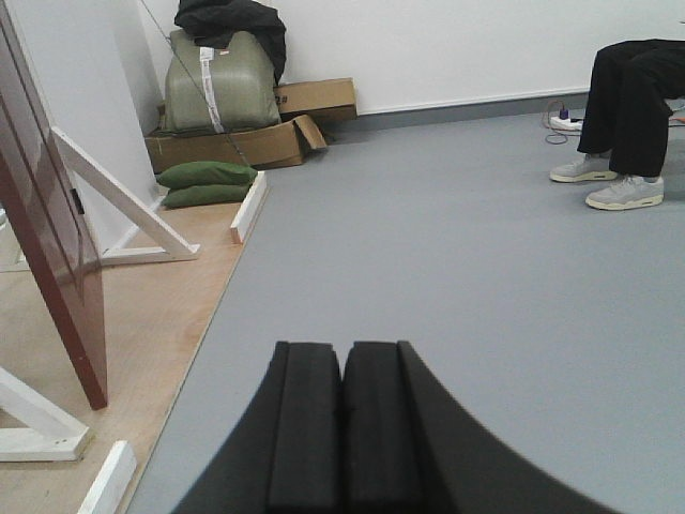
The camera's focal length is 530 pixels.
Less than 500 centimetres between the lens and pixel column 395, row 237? yep
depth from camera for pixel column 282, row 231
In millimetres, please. around 2294 millimetres
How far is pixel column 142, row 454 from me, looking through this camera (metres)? around 1.276 metres
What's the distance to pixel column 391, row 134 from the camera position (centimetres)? around 337.6 centimetres
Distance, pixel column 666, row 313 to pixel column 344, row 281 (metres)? around 0.988 metres
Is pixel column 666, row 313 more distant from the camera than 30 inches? yep
